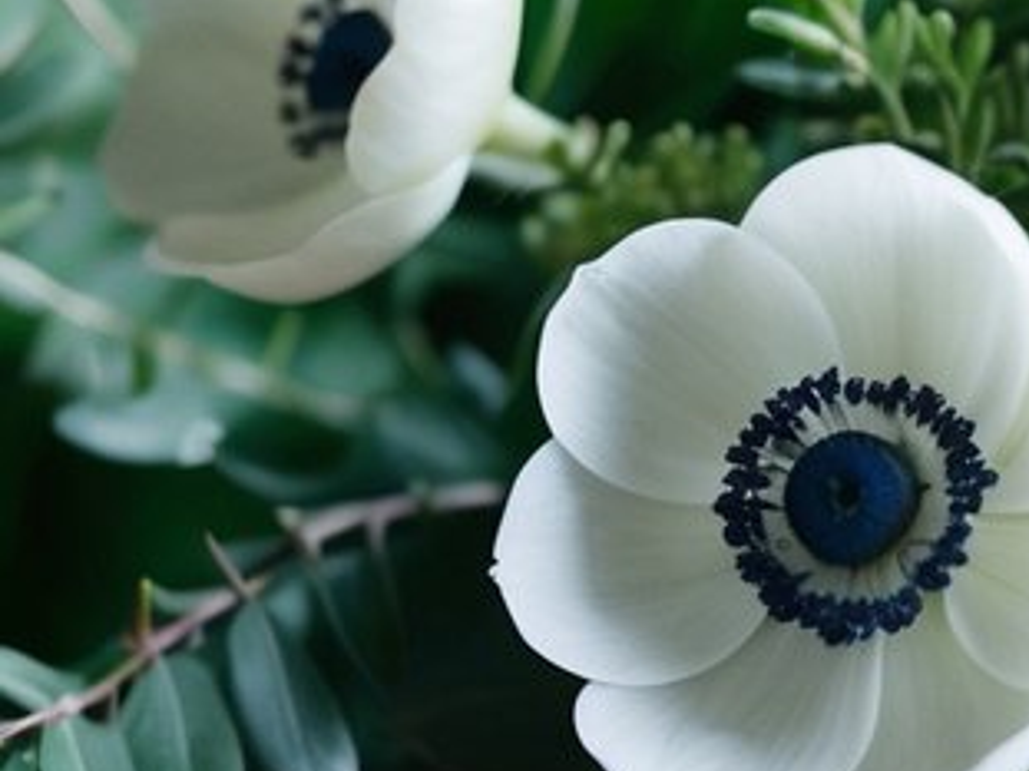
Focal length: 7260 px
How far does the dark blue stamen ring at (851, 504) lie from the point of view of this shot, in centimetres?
75.9 cm

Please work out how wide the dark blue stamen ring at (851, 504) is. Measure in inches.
1.1 in

